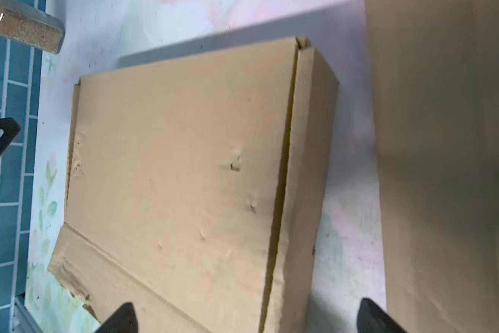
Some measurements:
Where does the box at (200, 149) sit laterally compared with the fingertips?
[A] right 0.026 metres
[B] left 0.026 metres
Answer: B
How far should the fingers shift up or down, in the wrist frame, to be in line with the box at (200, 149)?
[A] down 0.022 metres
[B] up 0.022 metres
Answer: B
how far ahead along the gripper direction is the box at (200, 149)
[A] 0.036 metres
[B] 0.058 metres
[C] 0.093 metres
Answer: C
